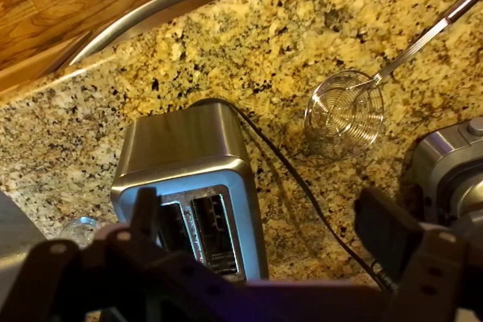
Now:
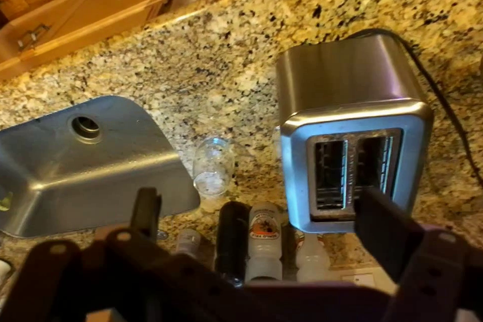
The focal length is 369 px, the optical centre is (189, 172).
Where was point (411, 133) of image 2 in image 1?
[235, 189]
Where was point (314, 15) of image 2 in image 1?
[153, 88]
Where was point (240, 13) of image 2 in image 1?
[83, 88]
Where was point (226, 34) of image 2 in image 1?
[73, 109]
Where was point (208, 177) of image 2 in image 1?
hidden
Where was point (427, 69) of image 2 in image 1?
[268, 134]
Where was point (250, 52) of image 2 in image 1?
[100, 125]
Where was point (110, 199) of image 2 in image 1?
out of view
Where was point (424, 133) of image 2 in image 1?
[246, 188]
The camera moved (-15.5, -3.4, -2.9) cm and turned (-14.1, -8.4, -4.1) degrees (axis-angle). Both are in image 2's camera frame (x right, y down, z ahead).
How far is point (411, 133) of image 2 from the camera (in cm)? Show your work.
In image 1: (235, 189)
Lens distortion: small
Corrected for the turn = (235, 189) rotated by (14.1, 8.4, 4.1) degrees = (295, 102)
Parallax in x = 295 - 411 = -116 px
Pixels from centre = 295 - 189 = 106 px
Depth = (focal length * move right - pixels from centre * move ahead) / parallax = (369 * (-15.5) - 106 * (-2.9)) / (-116) = (-5719.5 - (-307.4)) / (-116) = -5412.1 / (-116) = 46.7 cm
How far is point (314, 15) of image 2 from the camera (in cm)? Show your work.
In image 1: (153, 88)
Lens distortion: small
Corrected for the turn = (153, 88) rotated by (14.1, 8.4, 4.1) degrees = (217, -16)
Parallax in x = 217 - 314 = -97 px
Pixels from centre = 217 - 189 = 28 px
Depth = (focal length * move right - pixels from centre * move ahead) / parallax = (369 * (-15.5) - 28 * (-2.9)) / (-97) = (-5719.5 - (-81.2)) / (-97) = -5638.3 / (-97) = 58.1 cm
